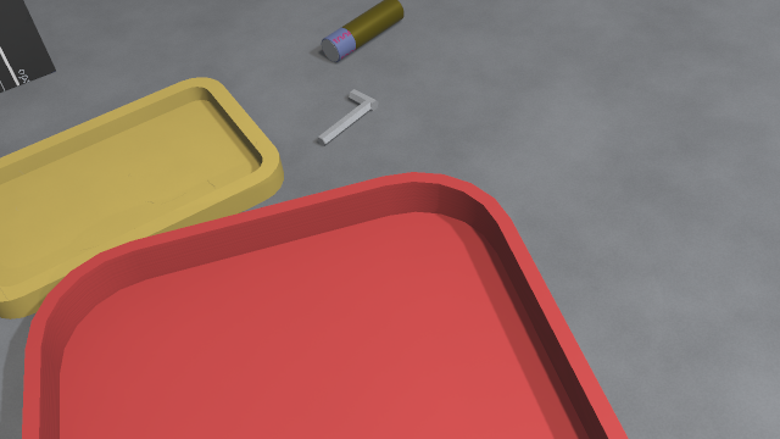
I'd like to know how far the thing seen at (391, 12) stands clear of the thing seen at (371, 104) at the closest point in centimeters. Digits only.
2.7
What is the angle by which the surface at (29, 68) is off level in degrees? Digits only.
90
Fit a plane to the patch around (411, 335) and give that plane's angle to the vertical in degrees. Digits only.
90
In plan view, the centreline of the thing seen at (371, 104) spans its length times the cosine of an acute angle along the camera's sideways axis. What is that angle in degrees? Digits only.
48
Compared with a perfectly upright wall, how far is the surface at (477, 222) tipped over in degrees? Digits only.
1
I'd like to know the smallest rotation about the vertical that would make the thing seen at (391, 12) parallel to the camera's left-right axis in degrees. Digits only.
46
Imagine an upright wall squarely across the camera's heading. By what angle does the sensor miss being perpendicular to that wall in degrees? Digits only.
43
